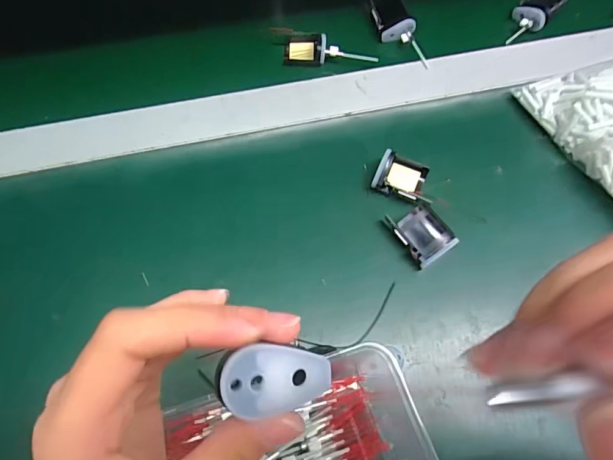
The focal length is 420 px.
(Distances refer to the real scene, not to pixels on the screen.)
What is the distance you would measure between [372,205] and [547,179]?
0.17 meters

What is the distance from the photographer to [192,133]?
37.6cm

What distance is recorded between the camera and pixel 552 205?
15.24 inches

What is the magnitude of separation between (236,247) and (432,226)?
158mm

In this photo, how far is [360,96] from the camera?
0.41 metres

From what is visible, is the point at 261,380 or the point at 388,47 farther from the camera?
the point at 388,47

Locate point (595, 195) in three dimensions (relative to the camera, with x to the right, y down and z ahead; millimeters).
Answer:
(248, -30, 376)

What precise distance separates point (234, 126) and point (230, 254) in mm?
125

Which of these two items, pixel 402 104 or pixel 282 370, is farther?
pixel 402 104

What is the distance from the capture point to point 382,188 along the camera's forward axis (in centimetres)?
36.0

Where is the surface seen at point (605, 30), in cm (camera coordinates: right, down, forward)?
(31.0, -20.7, 45.4)

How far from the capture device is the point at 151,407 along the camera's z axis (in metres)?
0.17

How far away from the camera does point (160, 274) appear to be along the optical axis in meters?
0.33

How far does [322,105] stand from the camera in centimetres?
39.9

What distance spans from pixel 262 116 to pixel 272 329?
298mm

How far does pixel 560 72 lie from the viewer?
0.40 metres

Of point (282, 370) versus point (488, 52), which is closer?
point (282, 370)

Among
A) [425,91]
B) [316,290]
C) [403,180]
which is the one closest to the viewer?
[316,290]

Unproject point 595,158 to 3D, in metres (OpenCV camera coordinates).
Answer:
(0.242, -0.060, 0.367)

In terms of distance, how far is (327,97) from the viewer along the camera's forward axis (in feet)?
1.32

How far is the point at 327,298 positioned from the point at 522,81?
0.922 ft

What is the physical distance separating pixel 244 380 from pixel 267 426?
17 mm

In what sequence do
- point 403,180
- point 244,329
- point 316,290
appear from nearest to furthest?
point 244,329 < point 316,290 < point 403,180
